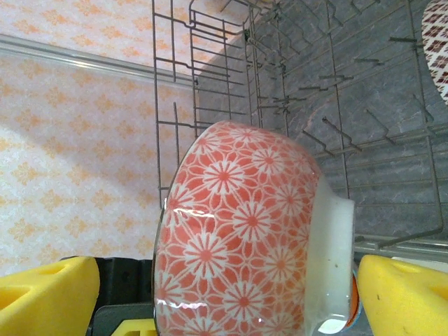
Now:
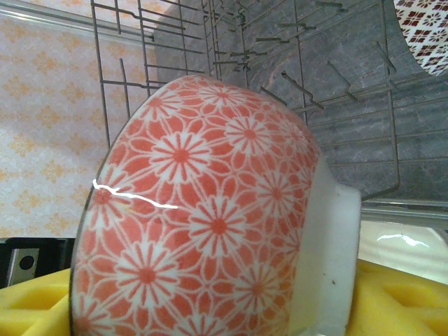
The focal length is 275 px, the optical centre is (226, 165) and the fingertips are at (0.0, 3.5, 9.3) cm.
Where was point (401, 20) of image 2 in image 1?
[435, 79]
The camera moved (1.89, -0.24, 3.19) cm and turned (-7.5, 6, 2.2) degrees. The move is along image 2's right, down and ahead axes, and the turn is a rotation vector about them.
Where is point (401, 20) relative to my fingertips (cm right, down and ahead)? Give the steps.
In image 1: (435, 79)
Lens distortion: small
Without the rotation = (435, 79) rotated by (7.5, -6, -2.2) degrees = (398, 38)
Shift in y = 38 - 20 = 18 px
Pixels from centre = 38 - 165 = -127 px
Depth = (focal length * move down - pixels from centre * move ahead) / shift = (275 * (-0.24) - (-127) * 3.19) / 18 = (-66 - (-405.13)) / 18 = 339.13 / 18 = 18.8 cm
Right of the camera: about 12.1 cm
Down from the camera: about -10.1 cm
Offset = (right, down, depth) - fingertips = (12.1, -10.1, 18.8) - (0.0, 3.5, 9.3) = (12.1, -13.6, 9.5) cm
If I closed now, would that point be between the fingertips? no
